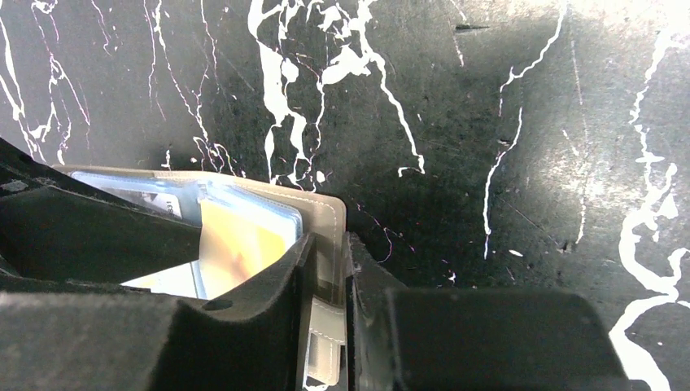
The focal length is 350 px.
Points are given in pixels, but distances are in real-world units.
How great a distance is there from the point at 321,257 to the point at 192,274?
0.076 m

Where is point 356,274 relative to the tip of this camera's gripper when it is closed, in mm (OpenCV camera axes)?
(11, 3, -54)

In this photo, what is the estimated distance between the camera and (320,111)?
13.7 centimetres

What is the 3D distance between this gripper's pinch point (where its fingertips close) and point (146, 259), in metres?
0.088

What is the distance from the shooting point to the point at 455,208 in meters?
0.128

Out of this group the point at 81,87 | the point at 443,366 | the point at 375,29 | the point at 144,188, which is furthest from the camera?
the point at 81,87

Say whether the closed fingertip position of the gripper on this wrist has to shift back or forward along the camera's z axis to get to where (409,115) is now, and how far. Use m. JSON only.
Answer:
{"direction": "back", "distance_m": 0.026}

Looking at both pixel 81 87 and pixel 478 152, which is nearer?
pixel 478 152

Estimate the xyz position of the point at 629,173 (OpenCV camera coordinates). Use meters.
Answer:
(0.083, -0.007, 0.102)

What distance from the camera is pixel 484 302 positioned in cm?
3.3

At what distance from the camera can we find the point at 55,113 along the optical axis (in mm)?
212

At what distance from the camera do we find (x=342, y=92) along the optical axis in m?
0.130

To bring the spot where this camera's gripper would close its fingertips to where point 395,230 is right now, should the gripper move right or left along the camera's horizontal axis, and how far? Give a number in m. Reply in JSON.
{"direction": "right", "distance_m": 0.028}

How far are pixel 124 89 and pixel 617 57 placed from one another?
206 mm

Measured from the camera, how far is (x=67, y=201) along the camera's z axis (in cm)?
13.9

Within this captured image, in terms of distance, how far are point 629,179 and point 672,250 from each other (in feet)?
0.083

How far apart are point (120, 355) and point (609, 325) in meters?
0.144

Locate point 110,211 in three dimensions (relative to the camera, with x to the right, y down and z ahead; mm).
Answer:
(-100, 5, 149)

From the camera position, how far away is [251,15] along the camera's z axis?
0.135 meters

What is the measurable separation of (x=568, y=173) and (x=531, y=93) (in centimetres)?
2.8

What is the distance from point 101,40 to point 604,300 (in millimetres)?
245

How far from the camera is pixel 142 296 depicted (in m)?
0.034

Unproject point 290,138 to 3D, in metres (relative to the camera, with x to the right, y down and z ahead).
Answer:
(-0.023, -0.025, 0.147)

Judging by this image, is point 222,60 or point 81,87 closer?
point 222,60

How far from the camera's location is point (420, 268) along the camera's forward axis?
0.468 feet

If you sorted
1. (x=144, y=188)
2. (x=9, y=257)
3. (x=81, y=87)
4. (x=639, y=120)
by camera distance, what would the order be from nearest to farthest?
(x=639, y=120) < (x=9, y=257) < (x=144, y=188) < (x=81, y=87)

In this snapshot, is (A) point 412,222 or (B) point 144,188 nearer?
(A) point 412,222
